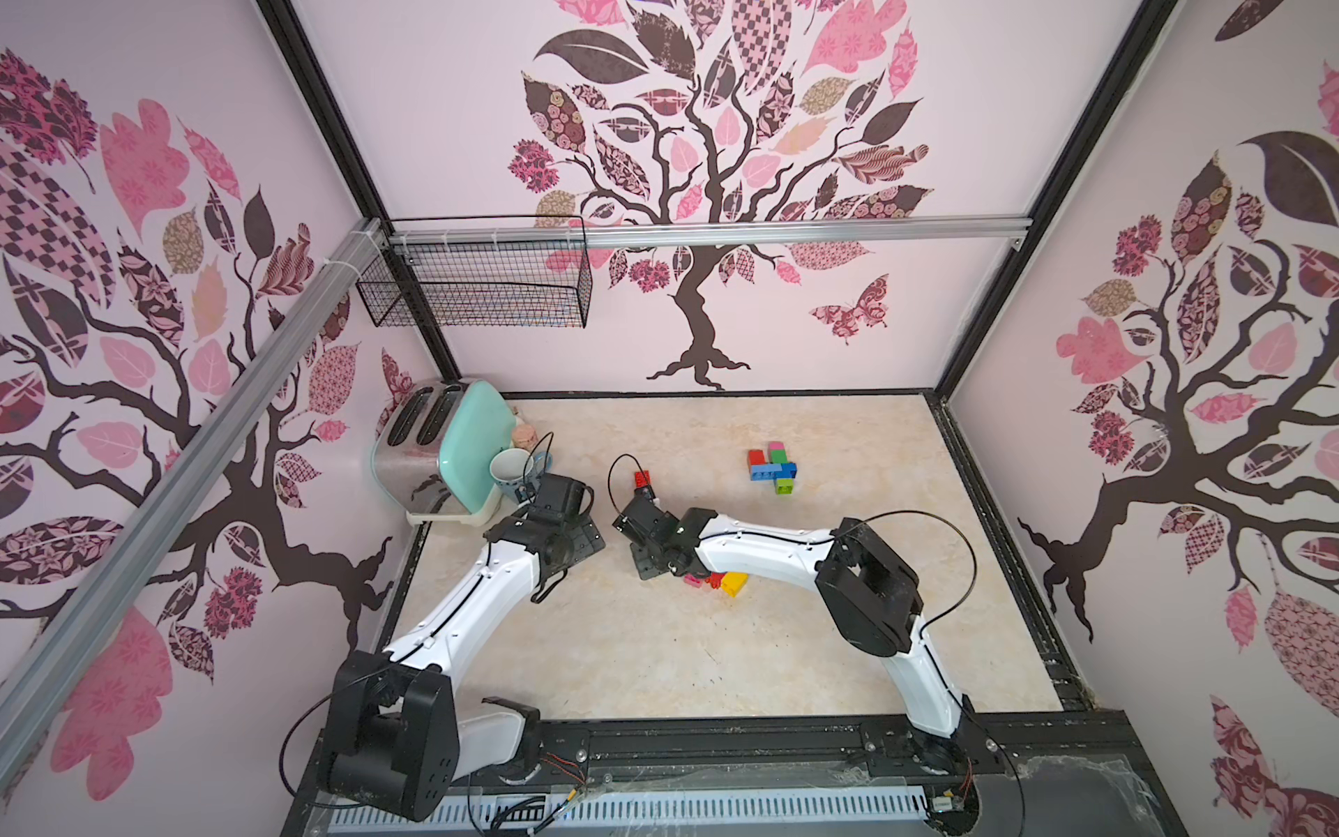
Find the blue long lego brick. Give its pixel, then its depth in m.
(773, 471), 1.056 m
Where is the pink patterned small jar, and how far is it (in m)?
(524, 436), 1.011 m
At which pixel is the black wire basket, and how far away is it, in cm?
(535, 272), 96.0 cm
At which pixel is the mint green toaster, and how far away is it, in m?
(434, 447), 0.897 m
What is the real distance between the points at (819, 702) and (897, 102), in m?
0.961
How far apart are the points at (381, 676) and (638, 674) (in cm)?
47.3
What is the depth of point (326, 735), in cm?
41.5
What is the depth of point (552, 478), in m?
0.684
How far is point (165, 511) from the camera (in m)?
0.519
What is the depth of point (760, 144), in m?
0.845
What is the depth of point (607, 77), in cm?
76.6
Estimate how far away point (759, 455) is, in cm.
109.3
